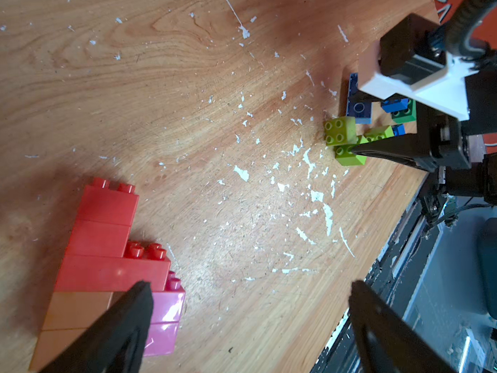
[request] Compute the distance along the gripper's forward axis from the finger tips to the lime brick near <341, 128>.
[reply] 8.4 inches.
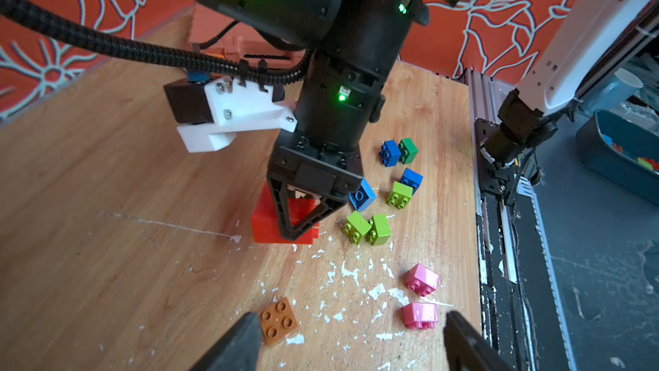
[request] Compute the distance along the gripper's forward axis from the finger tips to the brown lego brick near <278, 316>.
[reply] 4.5 inches.
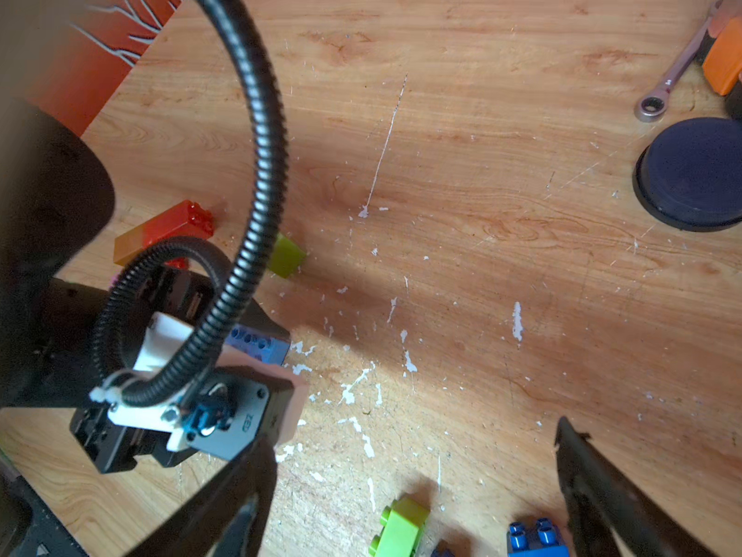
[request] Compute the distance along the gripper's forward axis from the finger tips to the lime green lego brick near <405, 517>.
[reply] 1.9 inches.
